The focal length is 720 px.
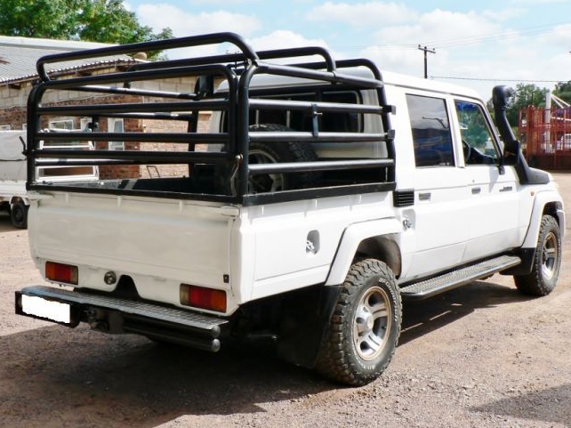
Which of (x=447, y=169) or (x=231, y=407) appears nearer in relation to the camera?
(x=231, y=407)

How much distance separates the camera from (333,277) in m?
4.43

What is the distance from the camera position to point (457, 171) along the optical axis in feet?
19.5

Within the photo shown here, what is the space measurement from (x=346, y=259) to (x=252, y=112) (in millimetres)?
1888

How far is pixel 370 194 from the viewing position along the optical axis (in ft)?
15.7

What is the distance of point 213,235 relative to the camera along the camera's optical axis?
3867mm

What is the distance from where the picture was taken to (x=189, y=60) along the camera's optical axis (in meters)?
4.75

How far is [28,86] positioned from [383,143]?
53.6 ft

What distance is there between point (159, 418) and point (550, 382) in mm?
2607

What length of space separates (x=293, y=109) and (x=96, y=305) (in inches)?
65.8

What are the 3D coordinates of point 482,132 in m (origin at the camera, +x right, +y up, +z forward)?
(1.80, 0.75, 6.59)

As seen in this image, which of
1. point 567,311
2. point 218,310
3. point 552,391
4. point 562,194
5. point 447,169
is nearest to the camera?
point 218,310

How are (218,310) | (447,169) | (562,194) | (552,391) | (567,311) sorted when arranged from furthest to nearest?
(562,194) → (567,311) → (447,169) → (552,391) → (218,310)

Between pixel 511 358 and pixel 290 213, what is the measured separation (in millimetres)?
2370

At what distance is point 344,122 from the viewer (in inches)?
208

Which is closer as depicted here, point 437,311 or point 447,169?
point 447,169

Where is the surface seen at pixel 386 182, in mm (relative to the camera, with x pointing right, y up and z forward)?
(690, 213, 4925)

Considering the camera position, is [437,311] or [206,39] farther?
[437,311]

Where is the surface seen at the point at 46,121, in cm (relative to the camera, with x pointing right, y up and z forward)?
(-613, 238, 1824)

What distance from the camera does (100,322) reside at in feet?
14.2

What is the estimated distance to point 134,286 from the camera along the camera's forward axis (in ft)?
14.7

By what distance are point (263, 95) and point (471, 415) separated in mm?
2773

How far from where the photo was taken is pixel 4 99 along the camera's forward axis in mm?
20266
